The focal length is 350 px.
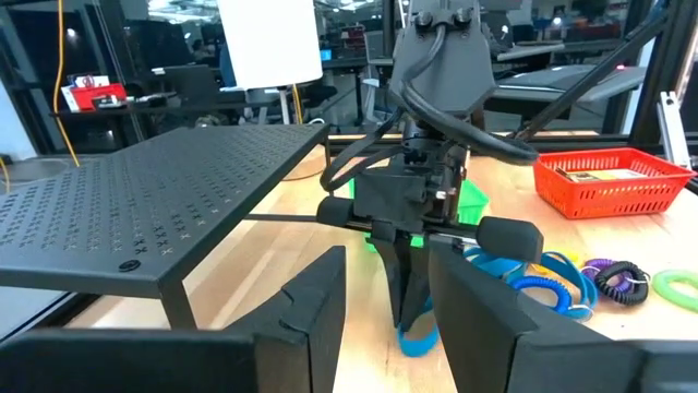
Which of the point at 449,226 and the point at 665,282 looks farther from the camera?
the point at 665,282

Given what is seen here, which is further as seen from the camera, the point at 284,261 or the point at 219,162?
the point at 284,261

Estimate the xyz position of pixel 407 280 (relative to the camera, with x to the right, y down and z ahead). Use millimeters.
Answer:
(48, 71, 307)

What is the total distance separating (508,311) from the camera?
66 millimetres

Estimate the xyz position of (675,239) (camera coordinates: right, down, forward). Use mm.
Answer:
(434, 55, 469)

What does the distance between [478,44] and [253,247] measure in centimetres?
40.9

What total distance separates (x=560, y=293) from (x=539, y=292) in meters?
0.044

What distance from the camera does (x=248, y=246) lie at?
0.532m

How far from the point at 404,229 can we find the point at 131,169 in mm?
275

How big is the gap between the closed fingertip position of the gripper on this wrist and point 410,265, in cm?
19.7

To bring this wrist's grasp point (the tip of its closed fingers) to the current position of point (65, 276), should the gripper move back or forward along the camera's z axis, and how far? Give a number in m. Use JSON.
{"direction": "forward", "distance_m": 0.079}

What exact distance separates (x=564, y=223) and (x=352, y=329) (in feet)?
1.224

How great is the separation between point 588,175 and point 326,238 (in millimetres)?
465

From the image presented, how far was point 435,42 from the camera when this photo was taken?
25.0 centimetres

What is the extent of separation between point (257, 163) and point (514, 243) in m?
0.233

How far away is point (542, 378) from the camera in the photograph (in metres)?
0.053

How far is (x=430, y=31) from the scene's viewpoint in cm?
25.5

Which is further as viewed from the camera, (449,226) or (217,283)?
(217,283)

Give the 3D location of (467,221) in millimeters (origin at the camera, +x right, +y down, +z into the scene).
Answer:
(153, 30, 469)

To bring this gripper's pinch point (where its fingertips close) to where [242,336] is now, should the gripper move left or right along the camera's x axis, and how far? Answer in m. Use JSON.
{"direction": "left", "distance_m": 0.021}

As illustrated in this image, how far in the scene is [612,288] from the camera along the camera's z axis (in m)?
0.358

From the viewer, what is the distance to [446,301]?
90mm

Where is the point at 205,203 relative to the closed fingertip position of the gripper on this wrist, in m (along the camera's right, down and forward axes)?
(-0.117, -0.015, 0.148)

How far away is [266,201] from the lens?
67.8cm

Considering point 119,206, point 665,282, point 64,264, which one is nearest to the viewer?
point 64,264

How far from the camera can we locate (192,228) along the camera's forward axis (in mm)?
225

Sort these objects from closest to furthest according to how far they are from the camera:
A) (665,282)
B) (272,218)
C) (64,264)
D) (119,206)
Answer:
(64,264) → (119,206) → (665,282) → (272,218)
